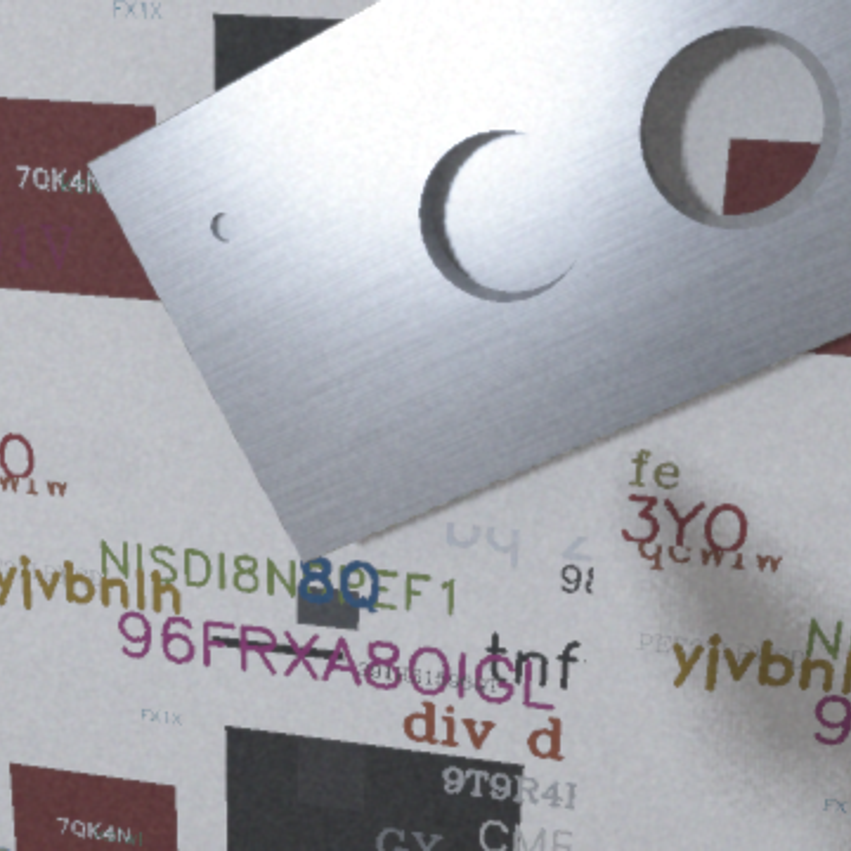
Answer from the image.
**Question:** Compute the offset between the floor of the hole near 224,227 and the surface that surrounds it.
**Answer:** around 0.3 cm

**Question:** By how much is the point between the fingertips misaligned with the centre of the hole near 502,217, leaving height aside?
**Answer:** around 3.9 cm

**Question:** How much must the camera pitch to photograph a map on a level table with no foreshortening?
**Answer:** around 20°

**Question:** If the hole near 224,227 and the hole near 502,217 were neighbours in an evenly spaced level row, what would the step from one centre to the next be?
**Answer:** around 6.8 cm

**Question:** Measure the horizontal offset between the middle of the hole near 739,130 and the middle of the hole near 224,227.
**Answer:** around 12.3 cm

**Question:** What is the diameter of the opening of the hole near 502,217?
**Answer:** around 4.0 cm

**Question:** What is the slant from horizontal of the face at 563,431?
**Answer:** around 0°

